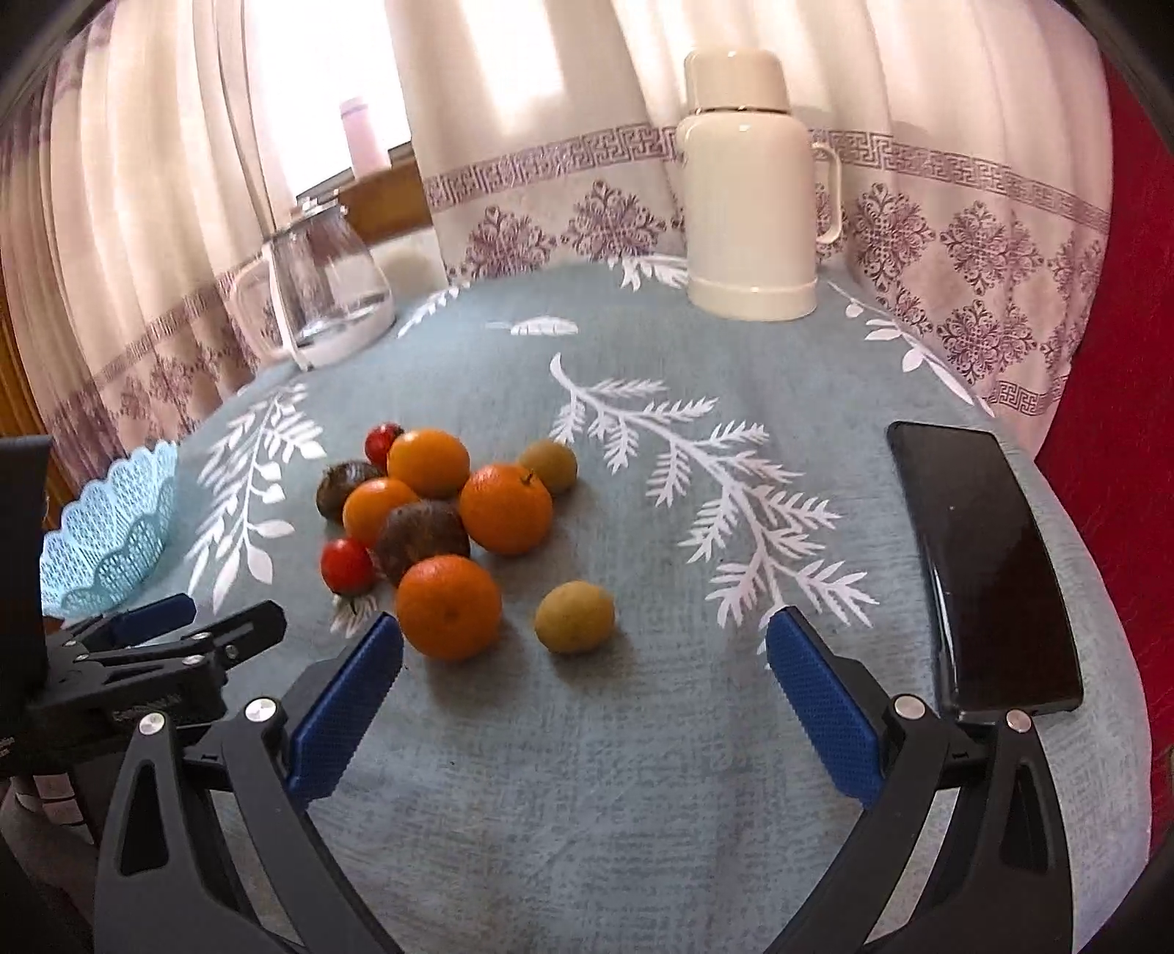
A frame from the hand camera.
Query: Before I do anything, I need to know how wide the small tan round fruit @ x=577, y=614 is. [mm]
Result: Roughly 27 mm.
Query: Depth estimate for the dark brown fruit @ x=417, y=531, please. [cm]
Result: Roughly 18.1 cm from the viewpoint.
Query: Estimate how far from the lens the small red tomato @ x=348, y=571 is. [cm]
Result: The camera is 18.5 cm from the small red tomato @ x=348, y=571.
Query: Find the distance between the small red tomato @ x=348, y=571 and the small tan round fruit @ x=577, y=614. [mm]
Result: Just about 112 mm.
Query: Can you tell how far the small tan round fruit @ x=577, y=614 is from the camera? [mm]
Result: It's roughly 147 mm from the lens.
